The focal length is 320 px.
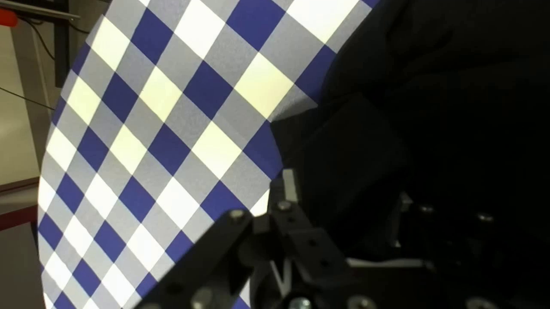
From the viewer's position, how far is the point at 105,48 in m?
0.341

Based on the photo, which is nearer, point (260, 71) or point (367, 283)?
point (367, 283)

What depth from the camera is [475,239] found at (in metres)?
0.116

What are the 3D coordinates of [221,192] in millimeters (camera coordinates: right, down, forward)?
(-53, 38, 315)

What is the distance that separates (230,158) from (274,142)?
5.0 cm

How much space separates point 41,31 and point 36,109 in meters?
0.374

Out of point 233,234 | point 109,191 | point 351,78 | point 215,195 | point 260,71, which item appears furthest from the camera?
point 109,191

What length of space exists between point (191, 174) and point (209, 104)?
0.076m

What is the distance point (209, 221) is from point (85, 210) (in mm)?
188

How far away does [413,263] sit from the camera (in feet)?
0.339

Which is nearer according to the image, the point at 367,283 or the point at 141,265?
the point at 367,283

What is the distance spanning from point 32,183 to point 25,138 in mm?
224

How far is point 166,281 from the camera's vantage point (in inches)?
3.40

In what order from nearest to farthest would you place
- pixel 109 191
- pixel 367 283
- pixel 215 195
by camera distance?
pixel 367 283, pixel 215 195, pixel 109 191

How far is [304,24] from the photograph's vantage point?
0.827 ft

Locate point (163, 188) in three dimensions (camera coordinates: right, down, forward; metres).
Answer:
(-0.122, 0.037, 0.345)

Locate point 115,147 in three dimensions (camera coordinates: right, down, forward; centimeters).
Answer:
(-18.3, -0.8, 36.1)

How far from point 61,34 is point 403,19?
1657mm

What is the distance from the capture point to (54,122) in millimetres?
396

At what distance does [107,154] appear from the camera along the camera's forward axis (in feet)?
1.209

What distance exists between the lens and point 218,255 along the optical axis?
0.315 ft

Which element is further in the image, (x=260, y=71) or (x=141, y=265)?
(x=141, y=265)

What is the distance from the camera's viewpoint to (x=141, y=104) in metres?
0.335
